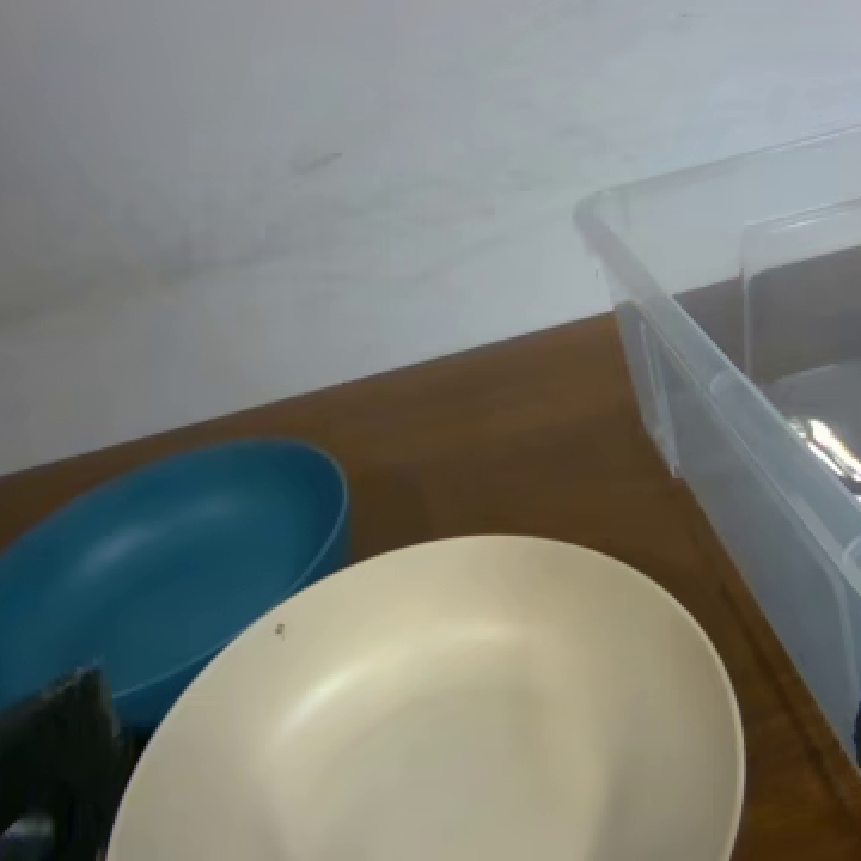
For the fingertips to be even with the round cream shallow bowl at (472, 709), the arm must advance 16.1 cm.
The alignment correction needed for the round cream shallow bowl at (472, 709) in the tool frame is 1.0 cm left and 16.5 cm down.
